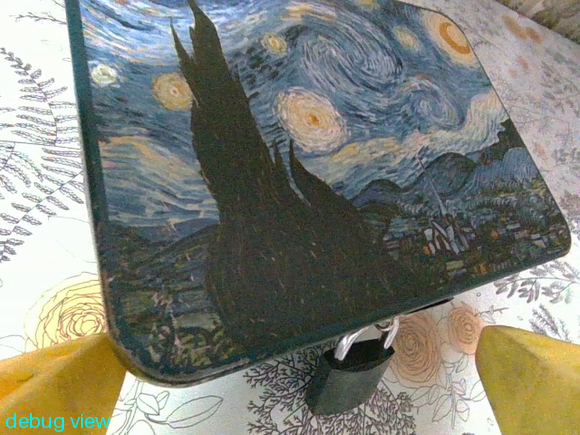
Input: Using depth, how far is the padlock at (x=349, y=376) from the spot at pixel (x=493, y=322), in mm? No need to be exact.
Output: 131
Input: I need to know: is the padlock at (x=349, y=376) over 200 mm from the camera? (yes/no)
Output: No.
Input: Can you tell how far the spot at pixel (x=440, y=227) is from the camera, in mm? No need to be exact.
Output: 112
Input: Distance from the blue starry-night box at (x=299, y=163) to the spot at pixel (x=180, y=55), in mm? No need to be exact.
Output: 43
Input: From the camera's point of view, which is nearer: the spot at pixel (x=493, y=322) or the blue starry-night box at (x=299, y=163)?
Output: blue starry-night box at (x=299, y=163)
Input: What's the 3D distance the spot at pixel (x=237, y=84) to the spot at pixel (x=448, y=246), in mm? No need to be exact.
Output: 80
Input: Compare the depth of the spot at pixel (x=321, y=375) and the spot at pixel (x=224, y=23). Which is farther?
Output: spot at pixel (x=321, y=375)
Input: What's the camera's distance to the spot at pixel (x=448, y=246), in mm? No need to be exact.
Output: 111
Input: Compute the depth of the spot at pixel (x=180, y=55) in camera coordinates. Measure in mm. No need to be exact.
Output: 95
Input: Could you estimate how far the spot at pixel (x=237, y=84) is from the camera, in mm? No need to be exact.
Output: 100
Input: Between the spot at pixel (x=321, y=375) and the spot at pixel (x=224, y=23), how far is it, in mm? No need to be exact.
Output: 126
